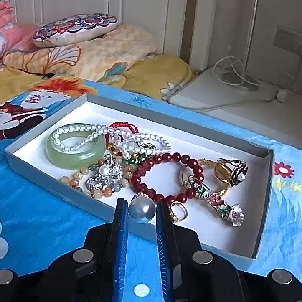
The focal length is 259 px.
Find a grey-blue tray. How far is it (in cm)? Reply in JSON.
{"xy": [262, 202], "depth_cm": 25.0}
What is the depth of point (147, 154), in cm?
31.1
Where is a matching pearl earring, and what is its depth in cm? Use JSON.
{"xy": [142, 209], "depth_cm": 12.1}
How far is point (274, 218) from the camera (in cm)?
25.3
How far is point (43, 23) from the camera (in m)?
1.414
